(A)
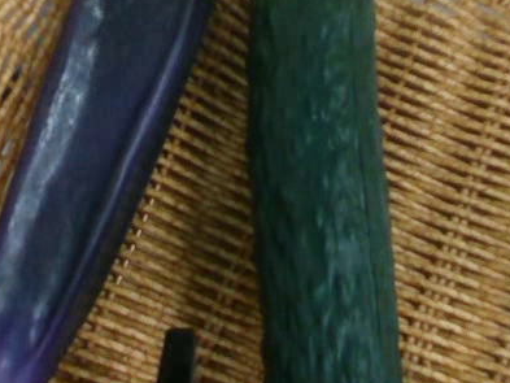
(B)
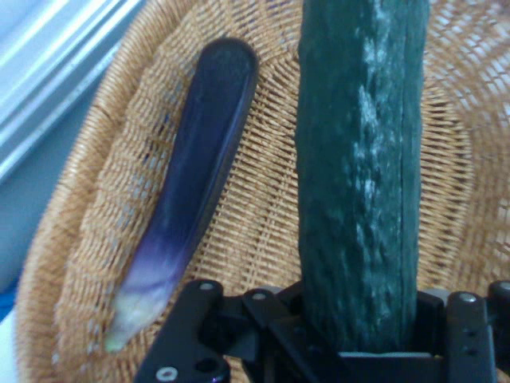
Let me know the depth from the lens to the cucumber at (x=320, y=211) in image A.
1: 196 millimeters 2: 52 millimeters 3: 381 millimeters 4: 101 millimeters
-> 1
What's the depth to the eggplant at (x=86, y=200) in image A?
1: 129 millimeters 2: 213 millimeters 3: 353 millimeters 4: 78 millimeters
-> 2
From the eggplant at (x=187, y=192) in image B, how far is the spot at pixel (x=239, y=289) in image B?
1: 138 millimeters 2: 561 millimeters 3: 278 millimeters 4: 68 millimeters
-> 4
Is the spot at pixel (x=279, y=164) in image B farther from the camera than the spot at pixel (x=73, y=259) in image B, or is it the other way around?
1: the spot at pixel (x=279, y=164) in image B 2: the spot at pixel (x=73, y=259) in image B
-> 1
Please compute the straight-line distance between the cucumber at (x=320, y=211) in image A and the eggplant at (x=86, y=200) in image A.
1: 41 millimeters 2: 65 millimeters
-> 2
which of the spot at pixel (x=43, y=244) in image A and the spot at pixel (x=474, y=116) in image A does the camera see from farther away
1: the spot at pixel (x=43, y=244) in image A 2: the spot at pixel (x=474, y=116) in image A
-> 2
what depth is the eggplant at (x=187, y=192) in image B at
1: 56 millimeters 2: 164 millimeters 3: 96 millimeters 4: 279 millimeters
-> 4
